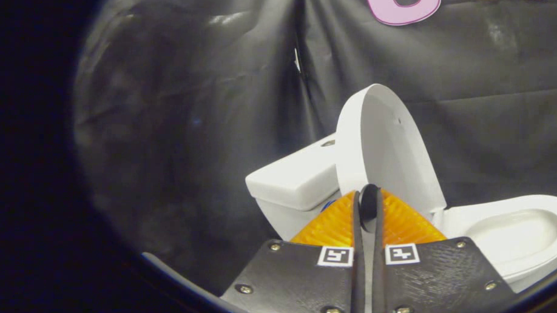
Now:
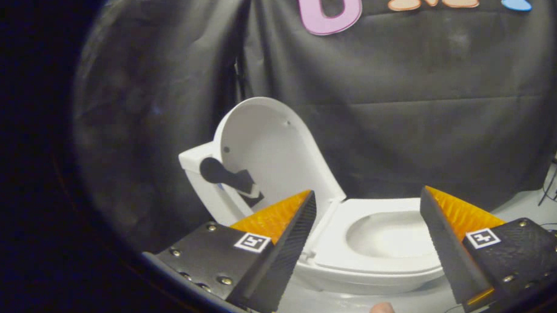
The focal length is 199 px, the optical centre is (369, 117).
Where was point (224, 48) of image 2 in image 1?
[284, 41]
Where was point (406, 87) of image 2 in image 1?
[498, 79]
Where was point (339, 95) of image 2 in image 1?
[427, 91]
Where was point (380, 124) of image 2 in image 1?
[475, 121]
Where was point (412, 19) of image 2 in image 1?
[493, 9]
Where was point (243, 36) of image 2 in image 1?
[301, 29]
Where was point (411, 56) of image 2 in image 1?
[499, 47]
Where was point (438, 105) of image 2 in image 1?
[530, 97]
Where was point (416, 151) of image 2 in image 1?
[510, 149]
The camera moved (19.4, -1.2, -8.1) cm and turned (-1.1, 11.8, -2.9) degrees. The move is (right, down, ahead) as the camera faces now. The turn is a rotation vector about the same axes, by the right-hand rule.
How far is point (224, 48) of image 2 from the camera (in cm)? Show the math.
Same point in image 1: (284, 41)
Lens distortion: too large to triangulate
Depth ~ 61.0 cm
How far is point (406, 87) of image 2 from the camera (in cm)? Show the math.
Same point in image 1: (498, 79)
Lens distortion: too large to triangulate
Depth ~ 74.5 cm
